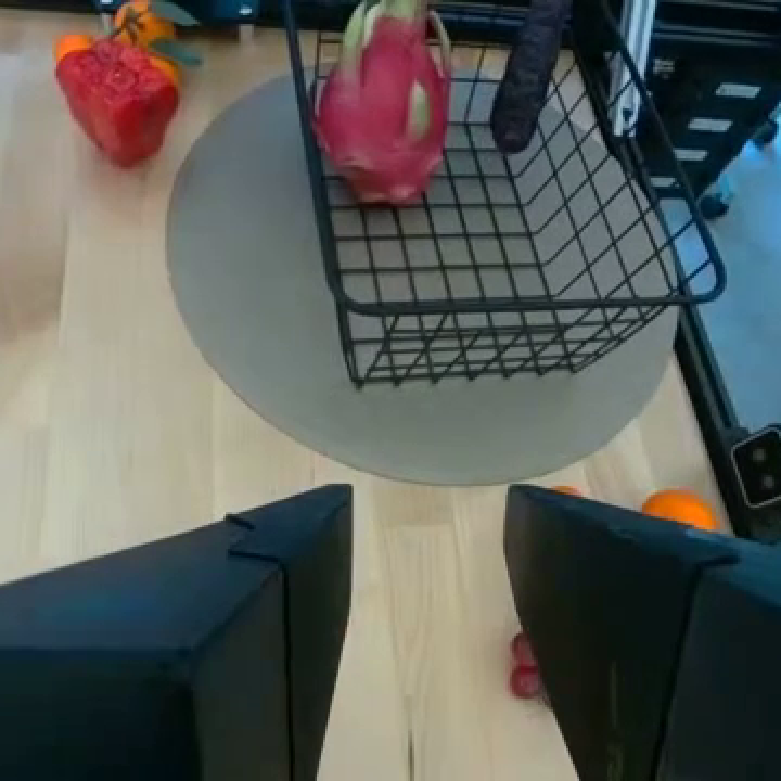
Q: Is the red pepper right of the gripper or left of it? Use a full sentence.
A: Relative to the gripper, the red pepper is on the left.
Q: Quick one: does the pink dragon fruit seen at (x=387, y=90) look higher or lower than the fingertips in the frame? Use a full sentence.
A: In the frame, the pink dragon fruit seen at (x=387, y=90) appears higher than the fingertips.
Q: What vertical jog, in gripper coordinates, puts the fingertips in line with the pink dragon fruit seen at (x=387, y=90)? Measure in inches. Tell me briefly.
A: Shift 3.4 in up.
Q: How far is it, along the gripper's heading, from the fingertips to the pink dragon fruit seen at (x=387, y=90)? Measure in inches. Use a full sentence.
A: In the gripper's forward direction, the gap from the tips to the pink dragon fruit seen at (x=387, y=90) measures 15.1 in.
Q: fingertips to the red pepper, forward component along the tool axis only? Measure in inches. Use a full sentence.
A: Moving straight along its axis, the tool tip reaches the level of the red pepper after 15.4 in.
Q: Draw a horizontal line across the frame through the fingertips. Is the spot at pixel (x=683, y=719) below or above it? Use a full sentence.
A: The spot at pixel (x=683, y=719) appears below the fingertips in the frame.
